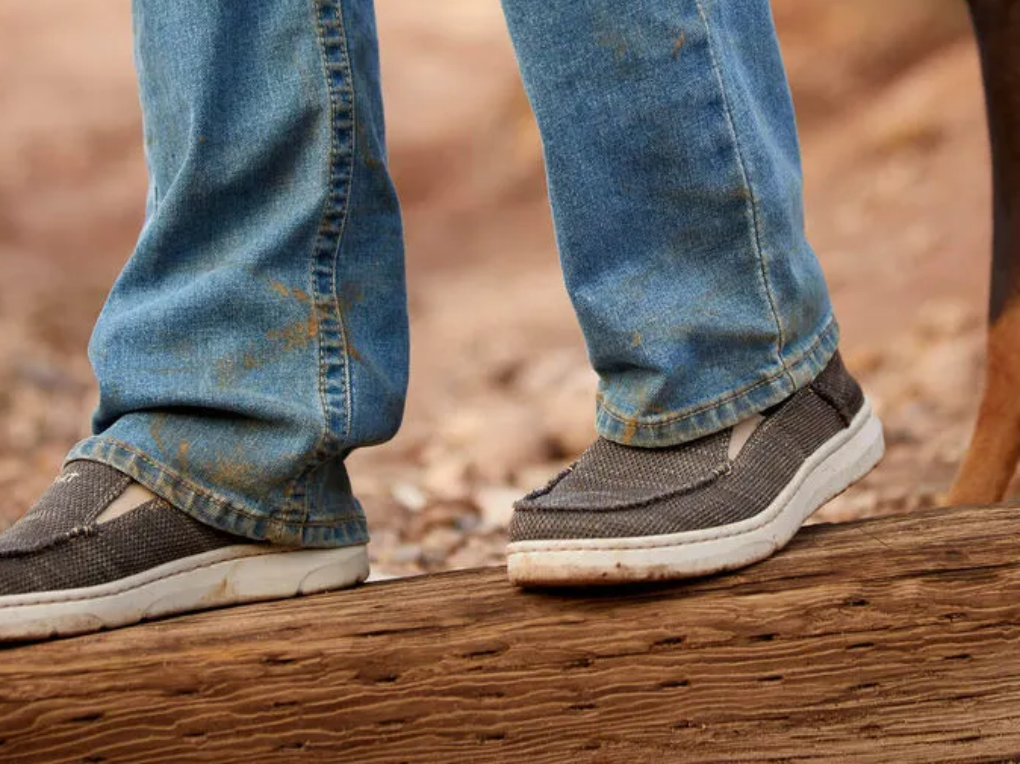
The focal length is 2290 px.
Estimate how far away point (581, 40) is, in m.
1.27
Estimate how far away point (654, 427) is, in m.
1.29
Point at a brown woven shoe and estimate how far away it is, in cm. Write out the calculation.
Location: (698, 493)
Edge pixels: (507, 563), (880, 427)
Size in pixels = sqrt((880 - 507)**2 + (563 - 427)**2) = 397 px
Physical size ~ 22.2 cm
Distance = focal length * physical size / size in pixels = 2290 * 22.2 / 397 = 128.1 cm
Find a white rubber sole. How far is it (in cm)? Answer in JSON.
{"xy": [118, 595], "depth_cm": 131.7}
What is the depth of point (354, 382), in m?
1.35
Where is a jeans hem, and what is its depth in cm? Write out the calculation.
Location: (220, 503)
Edge pixels: (71, 451), (362, 542)
Size in pixels = sqrt((362 - 71)**2 + (542 - 451)**2) = 305 px
Physical size ~ 17.9 cm
Distance = focal length * physical size / size in pixels = 2290 * 17.9 / 305 = 134.4 cm
